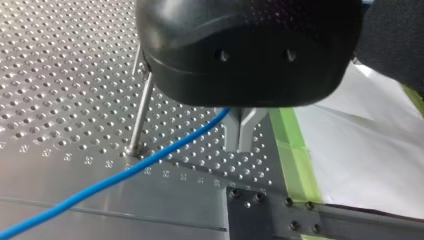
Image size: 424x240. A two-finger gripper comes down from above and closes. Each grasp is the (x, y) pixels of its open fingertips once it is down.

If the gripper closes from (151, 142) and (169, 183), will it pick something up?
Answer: Yes

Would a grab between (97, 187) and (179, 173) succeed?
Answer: No

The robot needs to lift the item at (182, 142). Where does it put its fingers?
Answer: [[145, 141], [163, 189]]

